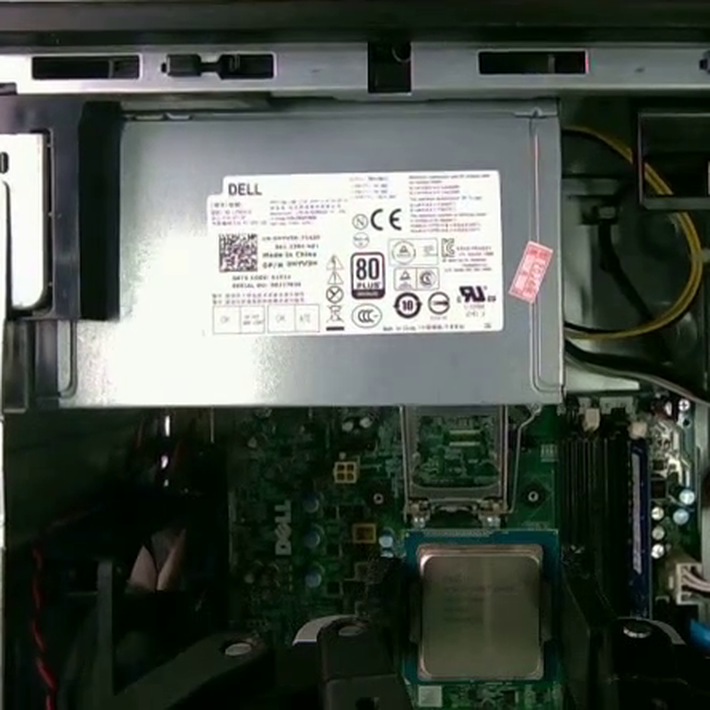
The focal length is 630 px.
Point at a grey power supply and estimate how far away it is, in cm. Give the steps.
Position in the image: (319, 247)
Edge pixels: (121, 256), (559, 252)
Apparent span = sqrt((559 - 121)^2 + (256 - 252)^2) = 438 px
Real span: about 11.6 cm
Depth = focal length * real span / apparent span = 630 * 11.6 / 438 = 16.7 cm
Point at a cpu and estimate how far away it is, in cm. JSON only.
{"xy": [480, 610], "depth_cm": 15.0}
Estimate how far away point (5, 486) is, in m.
0.15
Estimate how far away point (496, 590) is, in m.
0.15
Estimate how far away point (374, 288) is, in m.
0.17
